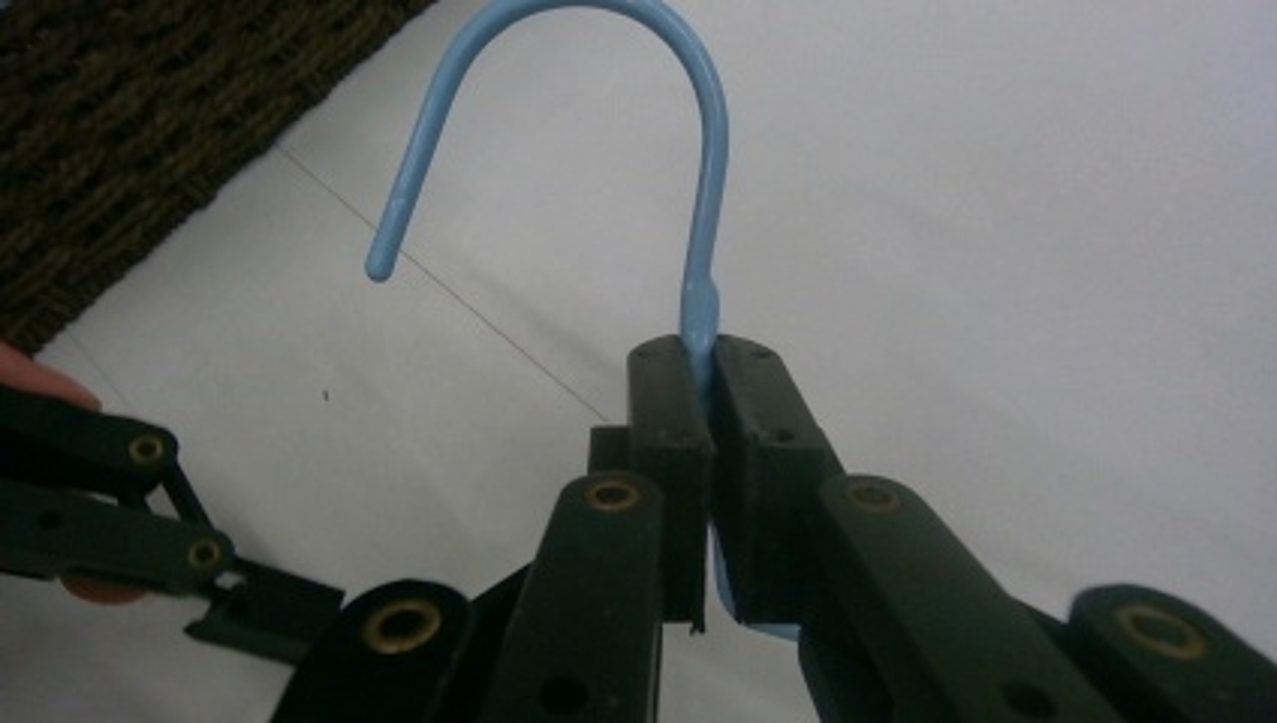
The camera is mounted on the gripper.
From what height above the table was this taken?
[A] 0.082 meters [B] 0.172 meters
[B]
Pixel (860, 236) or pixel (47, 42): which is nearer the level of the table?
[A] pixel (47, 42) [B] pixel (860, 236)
[B]
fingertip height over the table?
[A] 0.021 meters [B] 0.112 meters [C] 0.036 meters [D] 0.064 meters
[D]
